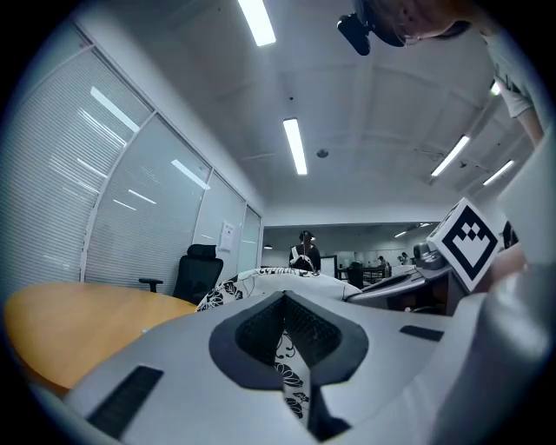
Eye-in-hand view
[INFO] range to the point at (370,135): 2.2 meters
[INFO] proximity winner the point at (179,284) vs the point at (260,249): the point at (179,284)
[INFO] closest to lens, the point at (276,213) or the point at (287,114): the point at (287,114)
[INFO] the point at (220,277) distance from lens: 1.8 meters
[INFO] depth to the point at (164,268): 1.0 meters
[INFO] the point at (370,135) ↔ the point at (287,114) distance: 1.8 meters
